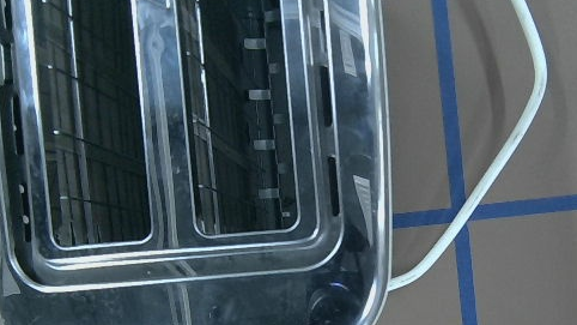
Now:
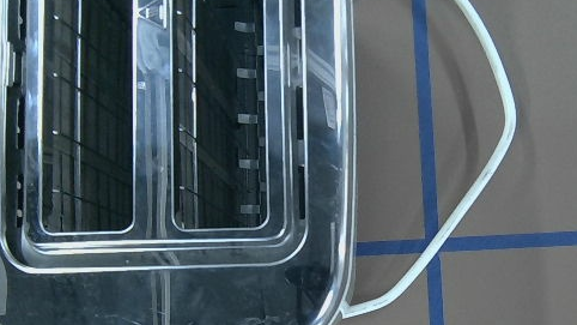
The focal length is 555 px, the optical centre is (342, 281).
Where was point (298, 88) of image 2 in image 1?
[323, 67]
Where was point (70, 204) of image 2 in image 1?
[78, 207]
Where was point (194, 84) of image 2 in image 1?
[203, 65]
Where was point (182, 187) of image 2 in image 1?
[200, 185]
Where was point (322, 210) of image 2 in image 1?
[358, 206]
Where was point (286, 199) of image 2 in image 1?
[318, 196]
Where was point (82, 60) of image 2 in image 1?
[76, 45]
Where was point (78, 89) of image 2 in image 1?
[75, 79]
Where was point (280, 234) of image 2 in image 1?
[314, 235]
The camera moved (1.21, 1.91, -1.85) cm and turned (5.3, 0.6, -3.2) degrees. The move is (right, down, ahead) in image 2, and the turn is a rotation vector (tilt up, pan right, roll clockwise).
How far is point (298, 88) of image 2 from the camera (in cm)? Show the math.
Match in image 1: (323, 67)
Lens distortion: small
Without the rotation = (323, 67) rotated by (-5.3, -0.6, 3.2) degrees = (328, 123)
Parallax in y = 123 - 88 = 35 px
Pixels from centre = 123 - 281 = -158 px
Depth = (focal length × move down - pixels from centre × move ahead) / parallax = (555 × 1.91 - (-158) × (-1.85)) / 35 = (1060.05 - 292.3) / 35 = 767.75 / 35 = 21.9 cm
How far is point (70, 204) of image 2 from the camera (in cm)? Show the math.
Match in image 1: (78, 207)
Lens distortion: small
Without the rotation = (78, 207) rotated by (-5.3, -0.6, 3.2) degrees = (76, 244)
Parallax in y = 244 - 204 = 40 px
Pixels from centre = 244 - 281 = -37 px
Depth = (focal length × move down - pixels from centre × move ahead) / parallax = (555 × 1.91 - (-37) × (-1.85)) / 40 = (1060.05 - 68.45) / 40 = 991.6 / 40 = 24.8 cm
